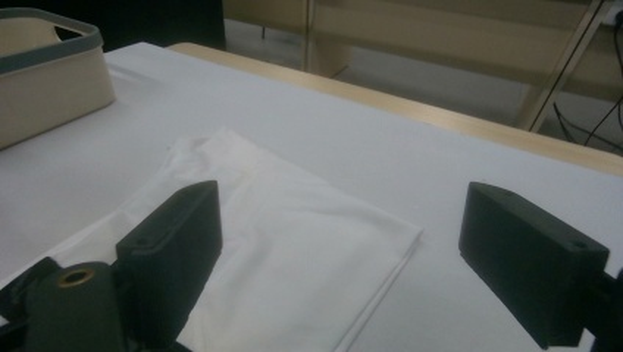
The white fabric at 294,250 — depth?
About 25 cm
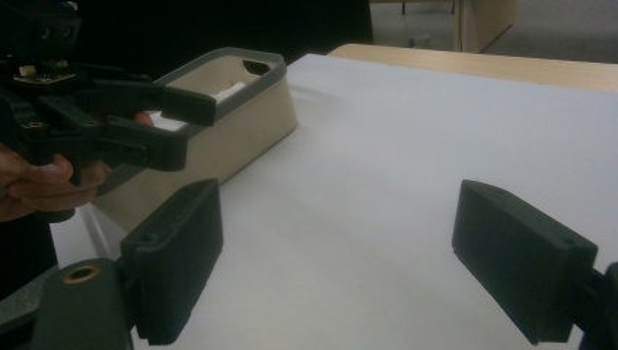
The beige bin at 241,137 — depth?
About 37 cm
